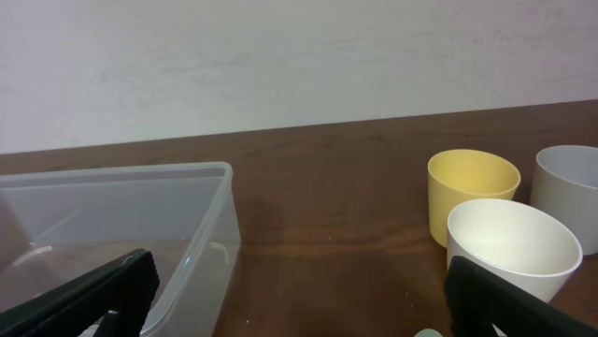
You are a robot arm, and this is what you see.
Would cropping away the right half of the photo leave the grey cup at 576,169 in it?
no

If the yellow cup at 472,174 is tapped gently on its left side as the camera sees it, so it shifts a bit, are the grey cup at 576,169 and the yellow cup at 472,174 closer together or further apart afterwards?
closer together

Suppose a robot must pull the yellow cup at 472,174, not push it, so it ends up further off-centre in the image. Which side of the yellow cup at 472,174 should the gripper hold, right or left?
right

